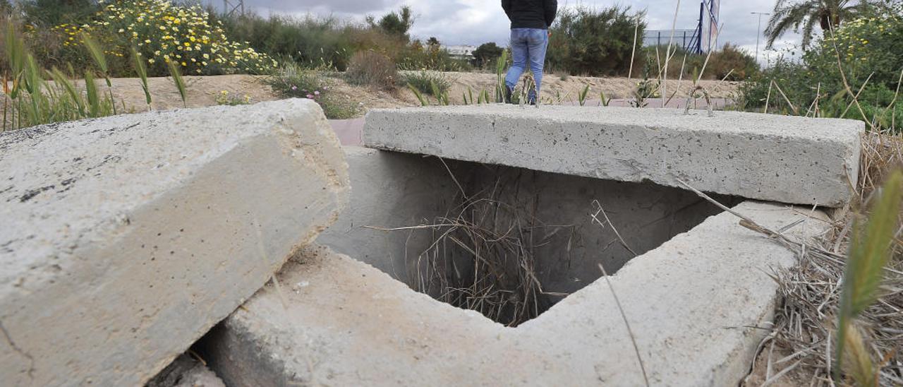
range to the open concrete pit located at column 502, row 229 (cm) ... 111
